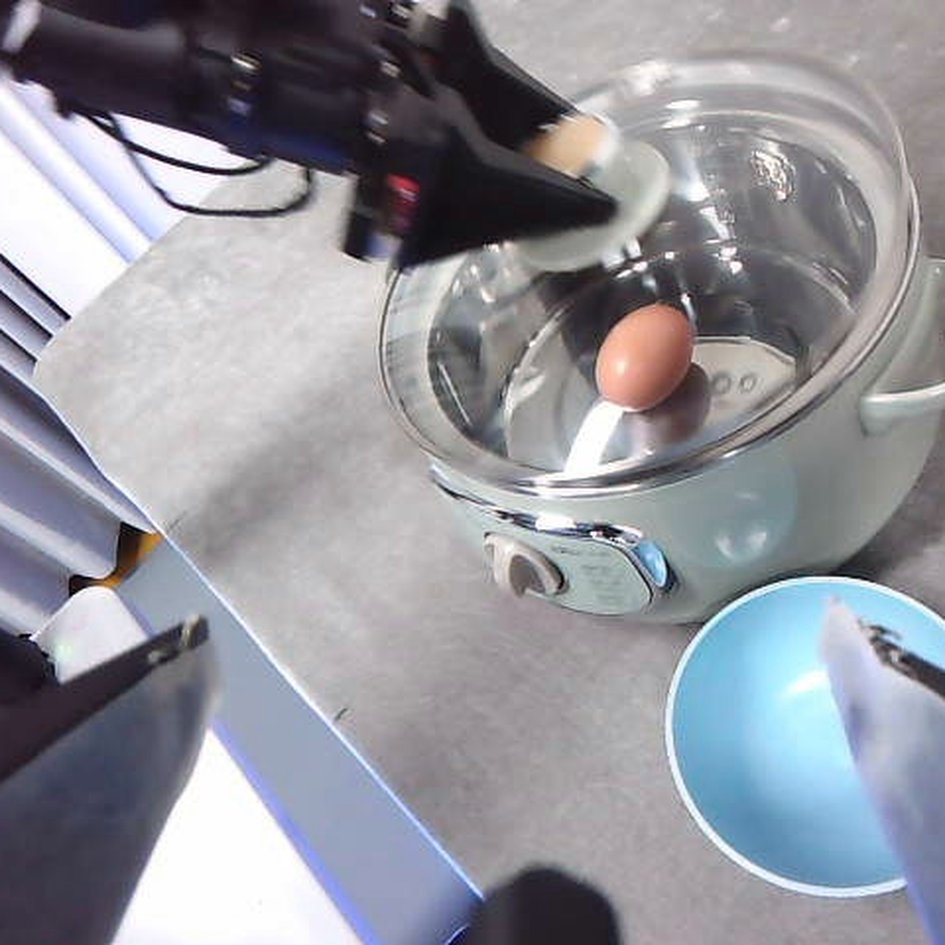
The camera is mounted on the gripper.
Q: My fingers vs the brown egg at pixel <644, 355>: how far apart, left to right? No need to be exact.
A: right 6 cm
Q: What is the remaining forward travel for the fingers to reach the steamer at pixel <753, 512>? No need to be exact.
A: ~20 cm
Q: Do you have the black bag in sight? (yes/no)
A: no
